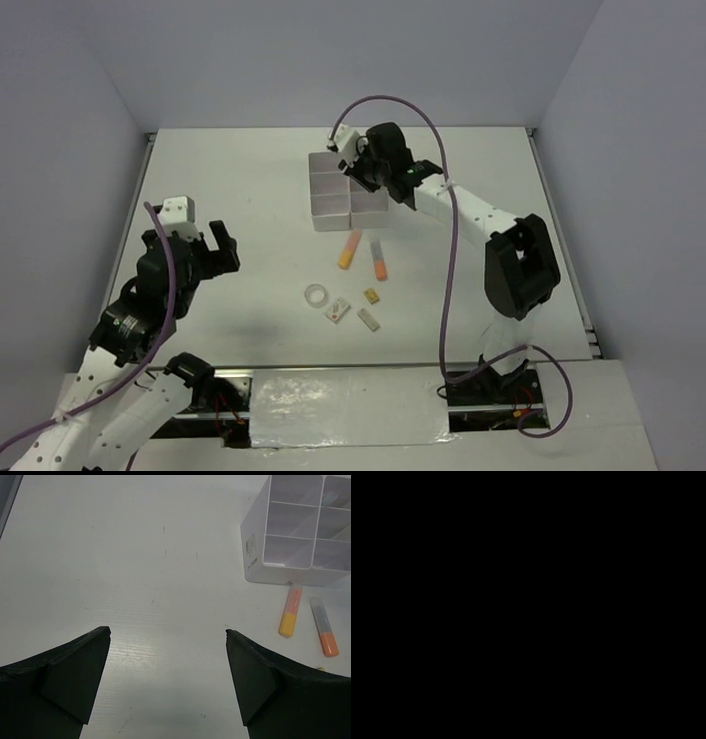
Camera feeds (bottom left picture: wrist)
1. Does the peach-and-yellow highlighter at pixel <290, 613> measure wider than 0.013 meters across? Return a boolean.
true
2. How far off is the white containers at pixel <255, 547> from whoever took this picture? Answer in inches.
15
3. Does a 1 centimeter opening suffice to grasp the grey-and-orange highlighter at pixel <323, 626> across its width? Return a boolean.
false
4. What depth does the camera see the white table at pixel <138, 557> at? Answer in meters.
0.42
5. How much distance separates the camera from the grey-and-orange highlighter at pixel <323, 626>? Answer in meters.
0.41
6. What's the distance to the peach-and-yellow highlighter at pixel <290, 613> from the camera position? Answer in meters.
0.41
